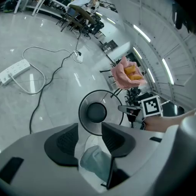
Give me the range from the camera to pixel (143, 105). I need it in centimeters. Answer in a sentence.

The camera is separated from pixel (143, 105) by 18.8 centimeters.

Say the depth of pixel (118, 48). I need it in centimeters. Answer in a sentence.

The camera is separated from pixel (118, 48) by 376.3 centimeters.

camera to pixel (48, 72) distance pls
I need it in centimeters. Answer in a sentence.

Looking through the camera, pixel (48, 72) is about 32.8 centimeters away.

